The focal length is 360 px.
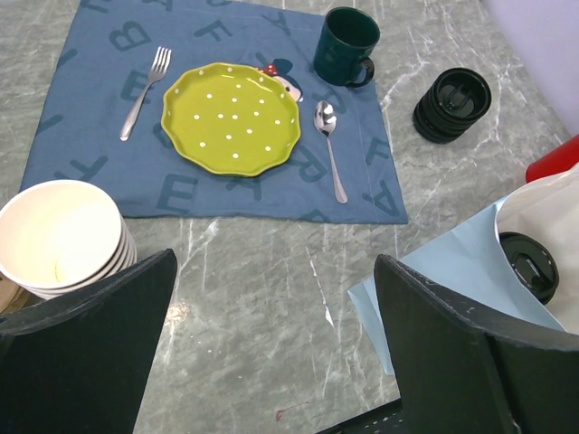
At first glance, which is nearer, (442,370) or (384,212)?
(442,370)

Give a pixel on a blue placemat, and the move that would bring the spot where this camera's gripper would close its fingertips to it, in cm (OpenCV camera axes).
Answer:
(82, 154), offset (-25.7, -10.1, 29.9)

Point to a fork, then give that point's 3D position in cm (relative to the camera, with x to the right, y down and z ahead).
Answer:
(156, 72), at (-19.7, -21.8, 52.4)

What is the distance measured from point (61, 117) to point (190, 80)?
17.8cm

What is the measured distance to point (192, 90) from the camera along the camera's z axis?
517mm

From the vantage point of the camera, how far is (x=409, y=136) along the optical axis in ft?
1.930

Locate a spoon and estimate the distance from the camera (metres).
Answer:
(330, 149), 0.537 metres

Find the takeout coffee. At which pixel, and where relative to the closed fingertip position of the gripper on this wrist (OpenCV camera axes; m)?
[529,264], offset (0.269, 0.032, 0.233)

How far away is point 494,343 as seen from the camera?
64 mm

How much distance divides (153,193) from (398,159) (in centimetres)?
37.2

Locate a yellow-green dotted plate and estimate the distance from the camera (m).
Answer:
(231, 118), 0.514 m

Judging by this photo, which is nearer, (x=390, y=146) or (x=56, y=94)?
(x=56, y=94)

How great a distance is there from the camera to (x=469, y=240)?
0.253m

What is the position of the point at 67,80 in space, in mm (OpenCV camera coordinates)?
(-307, -194, 486)

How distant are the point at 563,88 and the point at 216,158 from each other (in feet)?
2.383

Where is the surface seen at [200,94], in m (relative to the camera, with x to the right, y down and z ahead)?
(-0.129, -0.183, 0.518)

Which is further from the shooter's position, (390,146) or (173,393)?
(390,146)

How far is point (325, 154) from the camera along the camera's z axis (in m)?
0.533

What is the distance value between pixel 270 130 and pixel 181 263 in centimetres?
23.0

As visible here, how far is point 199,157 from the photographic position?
1.566 feet

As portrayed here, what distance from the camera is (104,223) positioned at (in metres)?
0.314

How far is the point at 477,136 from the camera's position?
0.625 meters

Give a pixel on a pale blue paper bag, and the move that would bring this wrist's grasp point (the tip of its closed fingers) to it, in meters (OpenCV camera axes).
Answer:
(461,267), offset (0.138, 0.019, 0.118)
